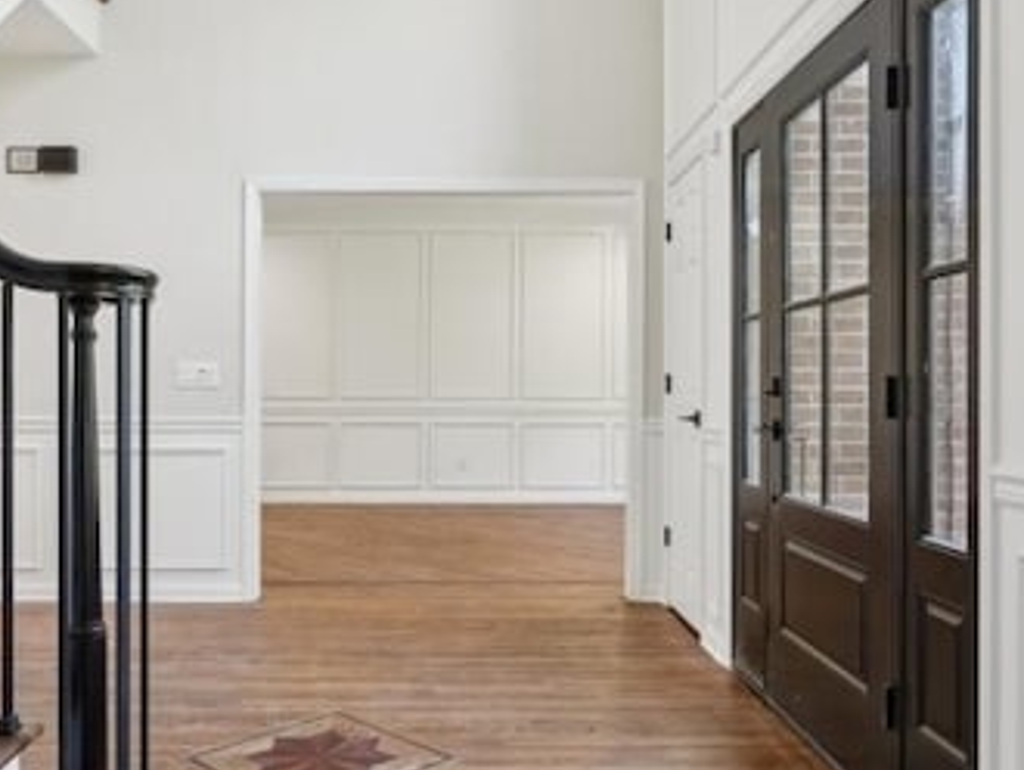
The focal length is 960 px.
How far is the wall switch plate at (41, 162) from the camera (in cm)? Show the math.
Edge pixels: (4, 160), (80, 160)
Physical size ≈ 36.1 cm
Apparent size = 80 − 4 = 76 px
Depth = focal length × physical size / apparent size = 960 × 36.1 / 76 = 456.0 cm
